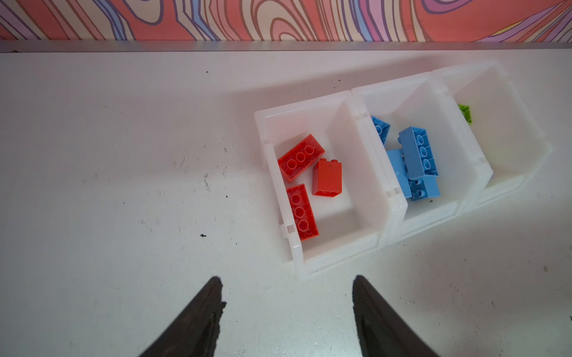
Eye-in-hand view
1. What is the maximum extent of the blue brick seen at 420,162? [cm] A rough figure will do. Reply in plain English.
Lengthwise, the blue brick seen at 420,162 comes in at around 6 centimetres.
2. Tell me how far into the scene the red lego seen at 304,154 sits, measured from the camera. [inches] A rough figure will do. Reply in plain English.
The range from the camera to the red lego seen at 304,154 is 11 inches.
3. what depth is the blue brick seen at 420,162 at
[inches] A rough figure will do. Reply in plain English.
The depth of the blue brick seen at 420,162 is 10 inches.
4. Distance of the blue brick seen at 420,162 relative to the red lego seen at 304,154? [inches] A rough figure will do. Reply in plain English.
Measured point to point, the red lego seen at 304,154 and the blue brick seen at 420,162 are 6 inches apart.
